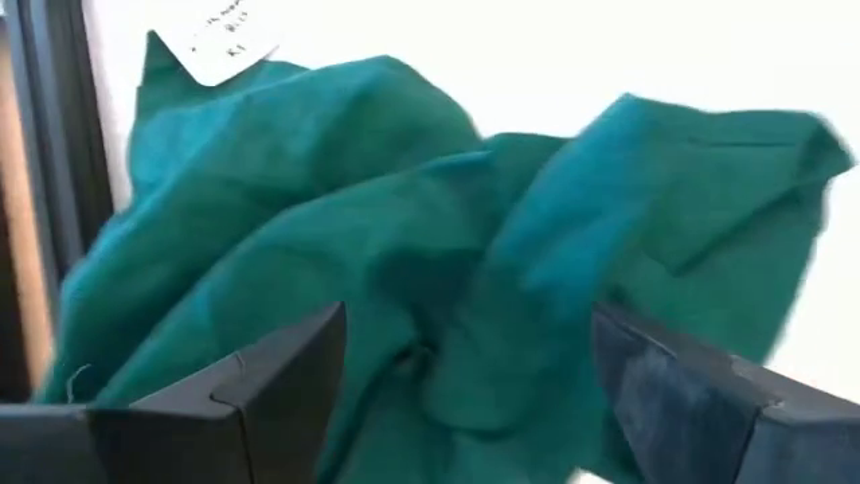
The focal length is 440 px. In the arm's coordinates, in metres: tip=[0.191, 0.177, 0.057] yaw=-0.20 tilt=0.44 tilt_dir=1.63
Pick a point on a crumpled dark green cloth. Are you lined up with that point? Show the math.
Crumpled dark green cloth: pixel (444, 256)
Where the gripper would land: (477, 312)
Error right in the image ≈ -0.010 m
Error up in the image ≈ 0.018 m
Image right, in the arm's axes = (cos(yaw), sin(yaw)) = (cos(-0.20), sin(-0.20)) = (0.980, -0.199)
Image up, in the arm's axes = (-sin(yaw), cos(yaw)) = (0.199, 0.980)
Move = error right × image right + error up × image up = -0.010 × (0.980, -0.199) + 0.018 × (0.199, 0.980) = (-0.006, 0.020) m
New position = tip + move = (0.191, 0.177) + (-0.006, 0.020) = (0.185, 0.197) m
Distance to move = √((-0.006)² + 0.020²) = 0.021 m
Lined up (within 0.02 m)? 0.021 ≥ 0.02, so no
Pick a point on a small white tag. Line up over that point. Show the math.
Small white tag: pixel (215, 43)
Where the gripper would land: (477, 312)
Error right in the image ≈ -0.125 m
Error up in the image ≈ 0.126 m
Image right, in the arm's axes = (cos(yaw), sin(yaw)) = (cos(-0.20), sin(-0.20)) = (0.980, -0.199)
Image up, in the arm's axes = (-sin(yaw), cos(yaw)) = (0.199, 0.980)
Move = error right × image right + error up × image up = -0.125 × (0.980, -0.199) + 0.126 × (0.199, 0.980) = (-0.097, 0.148) m
New position = tip + move = (0.191, 0.177) + (-0.097, 0.148) = (0.094, 0.325) m
Distance to move = √((-0.097)² + 0.148²) = 0.177 m
Already lined up (within 0.02 m)? 0.177 ≥ 0.02, so no
